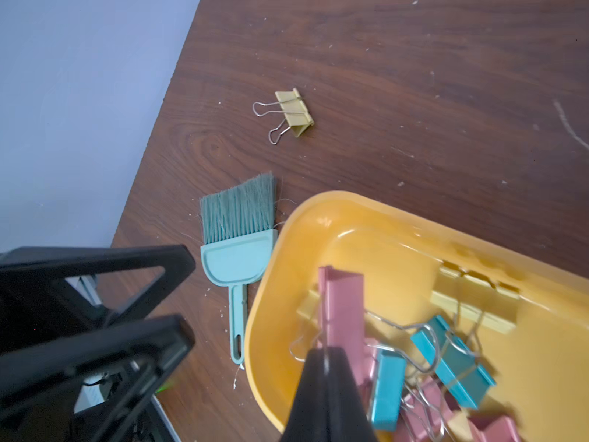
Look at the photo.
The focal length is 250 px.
less depth (the spot at (242, 420) vs the spot at (546, 396)): spot at (546, 396)
farther object (the spot at (434, 65) | the spot at (558, 427)): spot at (434, 65)
closest to lens, the spot at (300, 340) or the spot at (257, 346): spot at (257, 346)
viewer distance to the spot at (234, 256) (cm): 31.5
